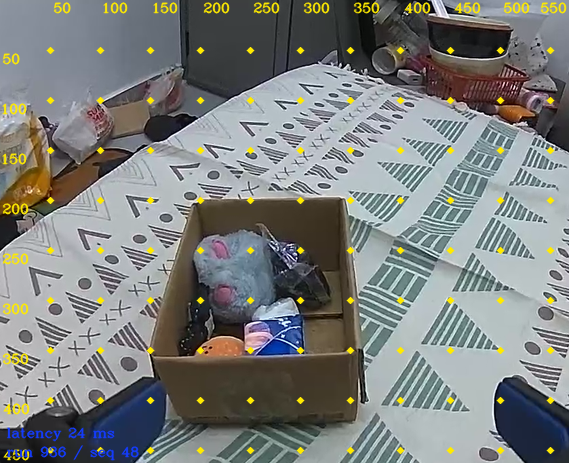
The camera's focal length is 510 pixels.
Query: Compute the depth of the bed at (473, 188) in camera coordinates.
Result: About 665 millimetres
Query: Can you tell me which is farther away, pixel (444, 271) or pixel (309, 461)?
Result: Pixel (444, 271)
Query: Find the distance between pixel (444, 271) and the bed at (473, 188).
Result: About 188 millimetres
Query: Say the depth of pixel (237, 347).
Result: About 427 millimetres
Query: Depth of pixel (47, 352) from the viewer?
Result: About 468 millimetres
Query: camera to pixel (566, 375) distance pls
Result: About 433 millimetres
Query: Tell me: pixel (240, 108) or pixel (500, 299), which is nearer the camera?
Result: Pixel (500, 299)
